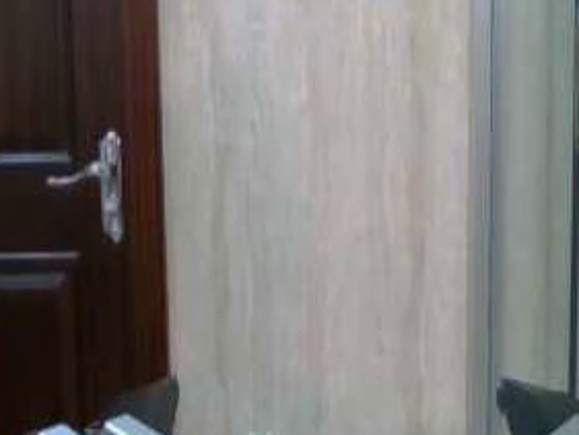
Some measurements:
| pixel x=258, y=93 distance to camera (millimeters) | 1075 |
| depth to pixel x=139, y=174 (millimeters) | 1075 |
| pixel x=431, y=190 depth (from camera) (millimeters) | 1075 |
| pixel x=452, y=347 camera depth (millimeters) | 1095 |
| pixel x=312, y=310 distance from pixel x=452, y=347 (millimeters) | 233 |
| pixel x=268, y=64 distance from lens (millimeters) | 1070 |
